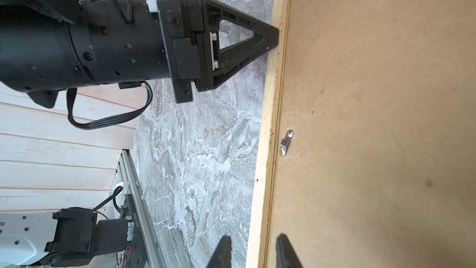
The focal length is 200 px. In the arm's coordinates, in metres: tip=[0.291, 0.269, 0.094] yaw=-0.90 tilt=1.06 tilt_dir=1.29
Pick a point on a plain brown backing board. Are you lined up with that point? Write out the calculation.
Plain brown backing board: at (412, 199)
Where the gripper would land if lowered straight down: (327, 229)
Error right in the image ≈ 0.055 m
Error up in the image ≈ 0.019 m
Image right, in the arm's axes = (cos(yaw), sin(yaw)) = (cos(-0.90), sin(-0.90)) = (0.622, -0.783)
Image up, in the arm's axes = (-sin(yaw), cos(yaw)) = (0.783, 0.622)
Move = error right × image right + error up × image up = 0.055 × (0.622, -0.783) + 0.019 × (0.783, 0.622) = (0.049, -0.031) m
Target = tip + move = (0.291, 0.269) + (0.049, -0.031) = (0.340, 0.238) m
Length of the move = √(0.049² + (-0.031)²) = 0.058 m
Lined up (within 0.02 m)? 0.058 ≥ 0.02, so no
